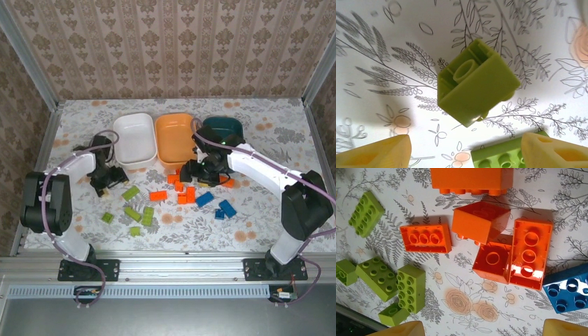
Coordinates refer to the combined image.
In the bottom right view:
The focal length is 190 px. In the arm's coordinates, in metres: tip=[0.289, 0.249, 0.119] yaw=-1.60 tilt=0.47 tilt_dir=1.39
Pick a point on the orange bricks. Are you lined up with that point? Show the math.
Orange bricks: at (528, 254)
Spot straight below the gripper: (528, 261)
Offset right in the picture ≈ -0.001 m
Offset up in the picture ≈ 0.005 m
Picture right, in the arm's axes = (cos(yaw), sin(yaw)) = (cos(-1.60), sin(-1.60)) = (-0.029, -1.000)
Picture up, in the arm's axes = (-sin(yaw), cos(yaw)) = (1.000, -0.029)
Move = offset right * picture right + offset up * picture up = -0.001 * (-0.029, -1.000) + 0.005 * (1.000, -0.029) = (0.005, 0.001) m
Target = tip + move = (0.289, 0.249) + (0.005, 0.001) = (0.294, 0.250) m
Length of the move = sqrt(0.005^2 + 0.001^2) = 0.005 m
Lined up (within 0.02 m)? 0.005 < 0.02, so yes
